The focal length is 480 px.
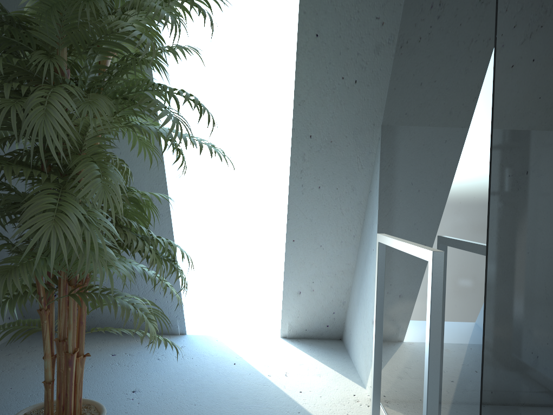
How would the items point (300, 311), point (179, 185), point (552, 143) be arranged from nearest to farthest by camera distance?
point (552, 143) → point (179, 185) → point (300, 311)

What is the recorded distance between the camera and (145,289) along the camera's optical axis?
3.13 meters

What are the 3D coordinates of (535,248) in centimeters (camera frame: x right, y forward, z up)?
(129, 239, -21)

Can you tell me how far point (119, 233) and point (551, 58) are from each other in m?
2.00

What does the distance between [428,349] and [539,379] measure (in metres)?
1.63

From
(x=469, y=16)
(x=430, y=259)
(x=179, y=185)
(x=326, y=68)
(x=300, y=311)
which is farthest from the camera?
(x=300, y=311)

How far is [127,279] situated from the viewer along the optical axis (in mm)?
3074

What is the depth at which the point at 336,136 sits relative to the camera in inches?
95.4

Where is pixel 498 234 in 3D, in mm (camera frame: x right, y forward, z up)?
(1103, 2392, -134)

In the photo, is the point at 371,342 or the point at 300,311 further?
the point at 300,311

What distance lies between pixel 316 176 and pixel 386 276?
690 millimetres

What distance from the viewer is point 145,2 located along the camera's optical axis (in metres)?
1.38

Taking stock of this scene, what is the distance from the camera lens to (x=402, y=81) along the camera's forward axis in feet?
6.57

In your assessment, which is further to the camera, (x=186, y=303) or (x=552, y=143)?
(x=186, y=303)

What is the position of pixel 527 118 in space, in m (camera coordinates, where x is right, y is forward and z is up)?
(1.23, 2.35, 0.43)

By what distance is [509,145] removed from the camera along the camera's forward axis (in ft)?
7.83

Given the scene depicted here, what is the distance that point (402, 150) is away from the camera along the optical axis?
197 centimetres

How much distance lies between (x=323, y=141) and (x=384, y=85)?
1.32ft

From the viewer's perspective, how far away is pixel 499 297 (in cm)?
240

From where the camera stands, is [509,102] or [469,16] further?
[509,102]

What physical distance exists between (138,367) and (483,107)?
7.57ft

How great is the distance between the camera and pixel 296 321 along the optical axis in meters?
3.30

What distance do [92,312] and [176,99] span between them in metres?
2.31
